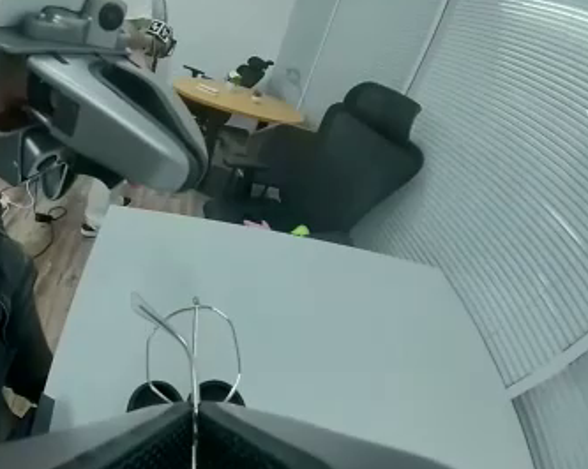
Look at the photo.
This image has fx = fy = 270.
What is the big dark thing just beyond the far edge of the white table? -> It is an office chair with a headrest.
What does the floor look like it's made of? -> Wood or wood-look planks
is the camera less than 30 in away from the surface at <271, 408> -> Yes.
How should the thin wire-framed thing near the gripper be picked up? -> Gently, without bending the wire
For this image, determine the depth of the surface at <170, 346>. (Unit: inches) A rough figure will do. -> 12 in.
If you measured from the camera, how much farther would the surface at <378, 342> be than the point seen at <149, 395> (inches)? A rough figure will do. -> 11 in.
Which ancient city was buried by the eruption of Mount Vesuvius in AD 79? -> Pompeii
